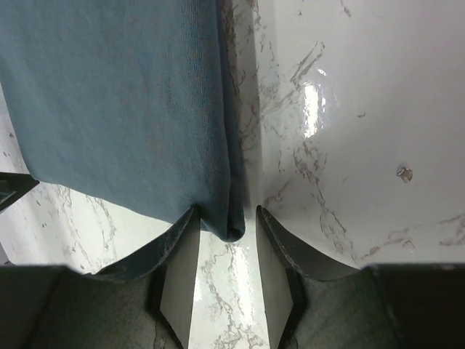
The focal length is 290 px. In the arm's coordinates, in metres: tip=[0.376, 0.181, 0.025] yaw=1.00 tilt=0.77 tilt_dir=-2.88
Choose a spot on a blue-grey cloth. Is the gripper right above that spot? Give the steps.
Blue-grey cloth: pixel (117, 85)
Going straight down, the gripper lands at: (227, 214)
Error right in the picture ≈ -0.076 m
Error up in the picture ≈ 0.063 m
Picture right, in the arm's axes = (cos(yaw), sin(yaw)) = (cos(1.00), sin(1.00)) = (0.540, 0.841)
Picture up, in the arm's axes = (-sin(yaw), cos(yaw)) = (-0.841, 0.540)
Move = error right × picture right + error up × picture up = -0.076 × (0.540, 0.841) + 0.063 × (-0.841, 0.540) = (-0.094, -0.030) m
Goal = tip + move = (0.376, 0.181) + (-0.094, -0.030) = (0.282, 0.151) m
Length of the move = √((-0.094)² + (-0.030)²) = 0.099 m
Lined up (within 0.02 m)? 0.099 ≥ 0.02, so no
